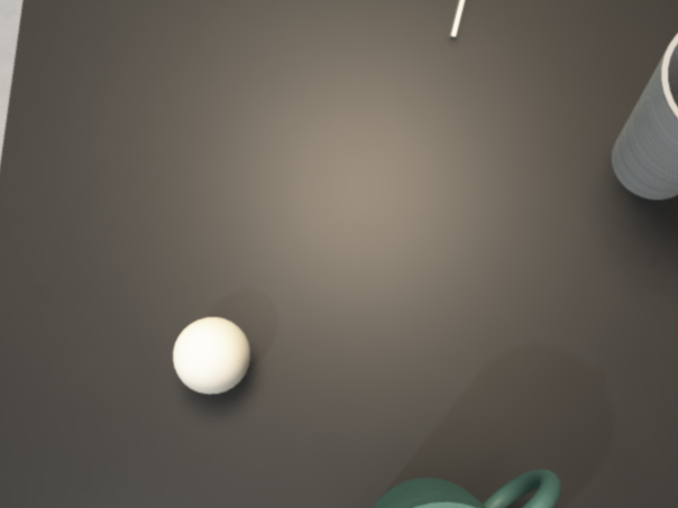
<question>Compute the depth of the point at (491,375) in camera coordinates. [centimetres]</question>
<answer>41.3</answer>
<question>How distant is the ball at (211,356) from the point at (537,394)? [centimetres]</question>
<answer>20.0</answer>
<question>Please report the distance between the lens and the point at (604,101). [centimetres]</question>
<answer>45.1</answer>
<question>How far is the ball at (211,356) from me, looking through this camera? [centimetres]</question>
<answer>38.1</answer>
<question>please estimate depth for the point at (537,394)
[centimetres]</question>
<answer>40.9</answer>
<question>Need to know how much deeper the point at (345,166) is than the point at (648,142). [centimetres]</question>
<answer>7.9</answer>
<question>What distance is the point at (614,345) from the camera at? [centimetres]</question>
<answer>41.3</answer>
